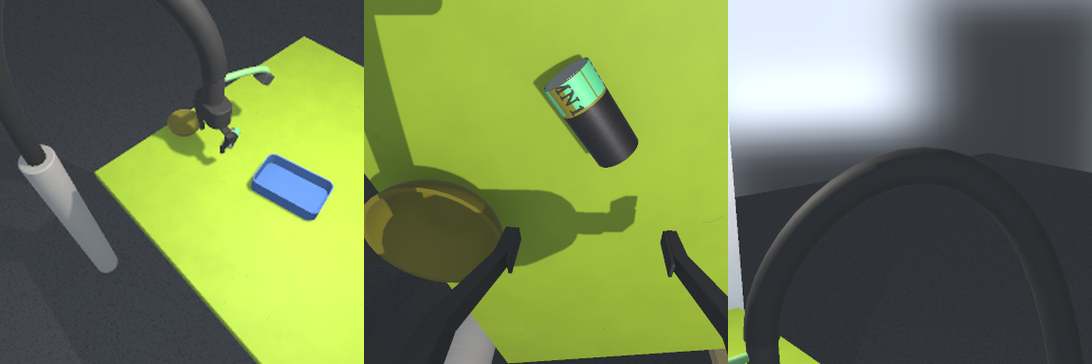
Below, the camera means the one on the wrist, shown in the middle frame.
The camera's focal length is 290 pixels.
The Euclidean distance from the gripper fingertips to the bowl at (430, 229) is 12.5 cm.
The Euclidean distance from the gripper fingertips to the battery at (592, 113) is 6.7 cm.
